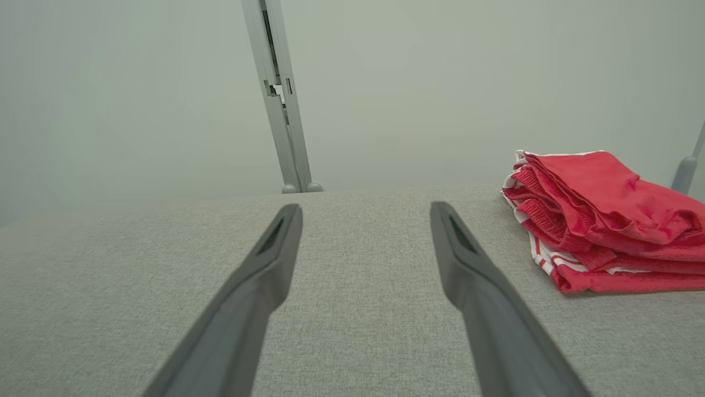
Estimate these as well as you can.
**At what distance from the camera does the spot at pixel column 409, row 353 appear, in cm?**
23.1cm

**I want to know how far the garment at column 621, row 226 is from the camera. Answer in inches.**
9.4in

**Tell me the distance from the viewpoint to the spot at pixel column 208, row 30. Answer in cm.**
66.9cm

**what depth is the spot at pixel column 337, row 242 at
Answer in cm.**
35.2cm

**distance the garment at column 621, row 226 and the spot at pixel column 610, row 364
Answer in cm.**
9.9cm

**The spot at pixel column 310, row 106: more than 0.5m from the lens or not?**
yes

